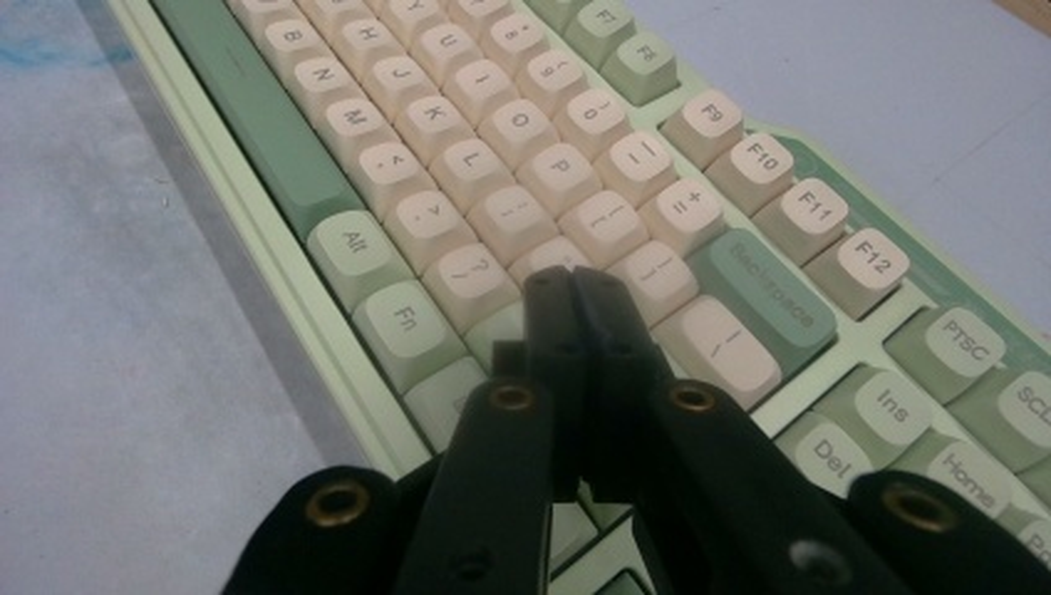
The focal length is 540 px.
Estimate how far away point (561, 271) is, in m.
0.099
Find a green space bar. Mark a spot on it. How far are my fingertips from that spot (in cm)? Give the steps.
Where the fingertips would meet: pixel (566, 328), depth: about 11.2 cm
Green space bar: pixel (296, 169), depth: about 13.4 cm
Ahead = object depth - fingertip depth = 13.4 - 11.2 = 2.2 cm
Right of the fingertips: about -6.6 cm
Down from the fingertips: about -3.8 cm
Distance = sqrt(ahead^2 + right^2 + down^2) = sqrt(2.2^2 + (-6.6)^2 + (-3.8)^2) = 7.9 cm
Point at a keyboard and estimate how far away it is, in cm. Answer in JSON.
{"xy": [447, 145], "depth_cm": 14.4}
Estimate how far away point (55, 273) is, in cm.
14.2
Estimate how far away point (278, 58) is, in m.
0.153
